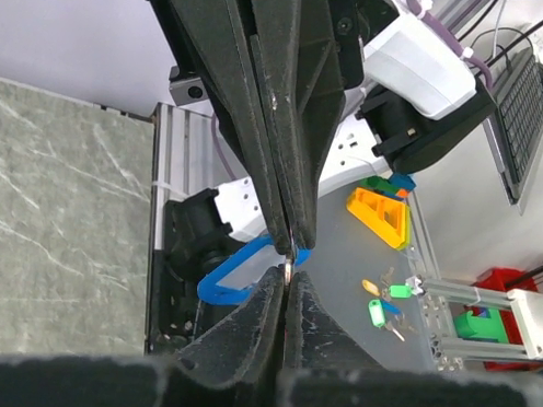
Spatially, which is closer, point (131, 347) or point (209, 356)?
point (209, 356)

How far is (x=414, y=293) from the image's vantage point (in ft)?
2.831

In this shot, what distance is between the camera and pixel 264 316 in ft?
0.332

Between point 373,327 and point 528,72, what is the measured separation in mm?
490

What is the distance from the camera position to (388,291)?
84.1cm

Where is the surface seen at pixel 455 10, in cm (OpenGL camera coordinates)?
(26.1, 27.2, -65.5)

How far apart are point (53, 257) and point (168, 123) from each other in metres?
0.299

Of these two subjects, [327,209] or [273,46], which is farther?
[327,209]

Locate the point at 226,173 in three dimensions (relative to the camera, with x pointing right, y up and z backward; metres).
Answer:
(-0.074, 0.049, -0.800)

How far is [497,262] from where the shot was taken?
2.008 metres

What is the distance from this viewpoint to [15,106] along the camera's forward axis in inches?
26.56

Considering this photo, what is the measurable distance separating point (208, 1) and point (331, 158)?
14.81 inches

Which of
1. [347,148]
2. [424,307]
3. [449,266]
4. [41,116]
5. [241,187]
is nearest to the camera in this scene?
[347,148]

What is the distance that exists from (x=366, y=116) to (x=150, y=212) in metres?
0.350

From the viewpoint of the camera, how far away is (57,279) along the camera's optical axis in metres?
0.579

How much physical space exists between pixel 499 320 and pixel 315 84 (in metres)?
0.965

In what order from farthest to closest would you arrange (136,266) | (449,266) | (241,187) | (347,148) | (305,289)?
(449,266)
(136,266)
(241,187)
(347,148)
(305,289)

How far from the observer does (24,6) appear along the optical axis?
2.112ft

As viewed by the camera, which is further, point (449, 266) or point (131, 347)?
point (449, 266)

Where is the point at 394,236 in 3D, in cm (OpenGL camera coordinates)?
(24.0, -6.5, -90.0)

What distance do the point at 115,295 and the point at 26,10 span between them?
389mm

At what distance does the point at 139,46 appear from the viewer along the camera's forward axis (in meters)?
0.712

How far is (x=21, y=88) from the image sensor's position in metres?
0.696
